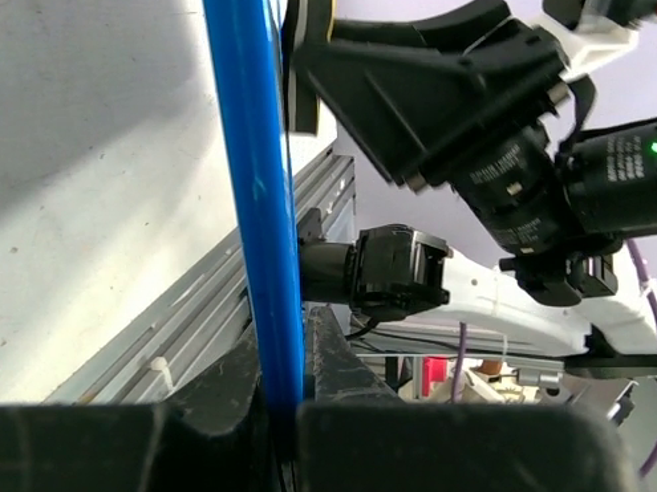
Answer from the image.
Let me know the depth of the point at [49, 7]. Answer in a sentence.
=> The distance between the lens and the point at [49, 7] is 22.1 centimeters.
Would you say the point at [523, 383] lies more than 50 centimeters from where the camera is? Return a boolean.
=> True
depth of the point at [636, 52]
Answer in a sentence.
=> From where the picture was taken, the point at [636, 52] is about 62.7 centimeters away.
